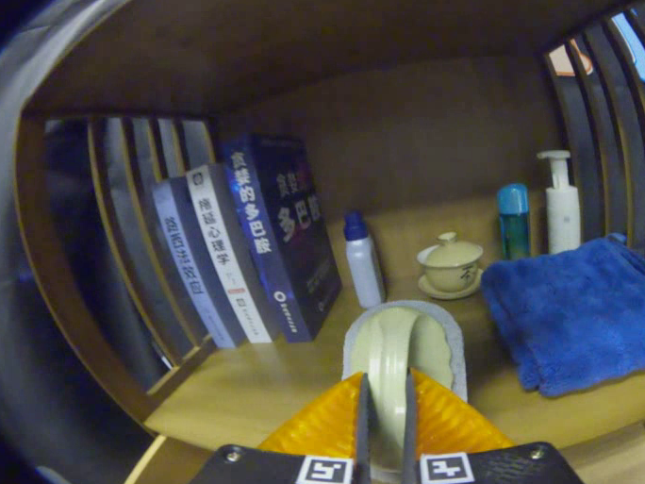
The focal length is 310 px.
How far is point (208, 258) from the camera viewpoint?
358mm

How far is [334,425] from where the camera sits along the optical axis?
87mm

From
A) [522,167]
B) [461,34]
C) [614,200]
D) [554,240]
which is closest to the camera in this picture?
[614,200]

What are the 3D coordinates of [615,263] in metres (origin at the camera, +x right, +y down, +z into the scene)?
(0.277, 0.020, 0.197)

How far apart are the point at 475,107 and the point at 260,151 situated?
11.73 inches

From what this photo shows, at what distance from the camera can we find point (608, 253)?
0.704ft

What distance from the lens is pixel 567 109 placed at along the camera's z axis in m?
0.28

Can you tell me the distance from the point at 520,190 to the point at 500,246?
138 mm

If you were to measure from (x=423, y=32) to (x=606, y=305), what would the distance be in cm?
36.9

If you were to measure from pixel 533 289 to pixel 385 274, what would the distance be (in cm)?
26.1

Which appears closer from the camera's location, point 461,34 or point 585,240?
point 461,34

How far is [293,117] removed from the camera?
1.429ft

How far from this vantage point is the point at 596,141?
0.770 ft

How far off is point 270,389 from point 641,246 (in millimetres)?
422

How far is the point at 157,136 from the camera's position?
0.35m

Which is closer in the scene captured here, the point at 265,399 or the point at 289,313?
the point at 265,399

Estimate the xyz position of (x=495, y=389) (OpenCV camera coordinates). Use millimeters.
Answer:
(129, 133, 187)

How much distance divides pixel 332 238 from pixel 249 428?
0.33 metres

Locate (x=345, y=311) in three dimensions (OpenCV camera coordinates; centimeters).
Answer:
(2.9, 10.6, 40.2)

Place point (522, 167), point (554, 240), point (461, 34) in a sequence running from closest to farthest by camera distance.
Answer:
point (461, 34), point (554, 240), point (522, 167)

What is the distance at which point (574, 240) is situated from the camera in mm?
291

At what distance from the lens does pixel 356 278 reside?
0.38 metres

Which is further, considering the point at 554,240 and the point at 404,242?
the point at 404,242
